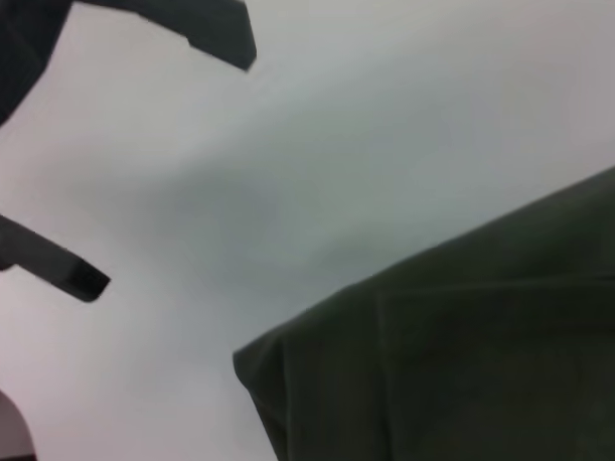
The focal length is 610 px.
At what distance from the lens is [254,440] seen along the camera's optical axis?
27.0cm

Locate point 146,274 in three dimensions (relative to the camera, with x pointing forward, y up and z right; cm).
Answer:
(30.2, -2.2, -7.9)

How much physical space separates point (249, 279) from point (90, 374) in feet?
0.293

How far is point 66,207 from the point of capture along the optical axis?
0.322m

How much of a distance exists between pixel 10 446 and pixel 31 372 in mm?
35

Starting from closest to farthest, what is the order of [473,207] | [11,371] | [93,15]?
[473,207], [11,371], [93,15]

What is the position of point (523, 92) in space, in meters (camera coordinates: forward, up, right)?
(0.280, 0.063, 0.099)

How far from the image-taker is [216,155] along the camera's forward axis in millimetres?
311

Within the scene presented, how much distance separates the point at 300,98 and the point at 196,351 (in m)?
0.134

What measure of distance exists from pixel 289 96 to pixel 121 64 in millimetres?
99

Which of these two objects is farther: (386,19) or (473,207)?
(386,19)

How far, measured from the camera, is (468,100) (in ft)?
0.934

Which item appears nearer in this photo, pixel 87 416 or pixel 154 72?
pixel 87 416

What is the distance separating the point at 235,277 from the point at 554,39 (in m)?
0.186

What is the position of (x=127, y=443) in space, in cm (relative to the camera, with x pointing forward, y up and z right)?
(28.3, -9.8, -8.3)

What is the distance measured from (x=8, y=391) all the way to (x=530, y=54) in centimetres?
29.7

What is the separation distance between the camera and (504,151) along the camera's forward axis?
274 mm

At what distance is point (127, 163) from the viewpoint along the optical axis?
1.053ft

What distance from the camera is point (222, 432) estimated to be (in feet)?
0.899

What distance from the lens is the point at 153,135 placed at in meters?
0.322

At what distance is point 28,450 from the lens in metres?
0.294

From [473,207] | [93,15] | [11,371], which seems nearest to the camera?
[473,207]
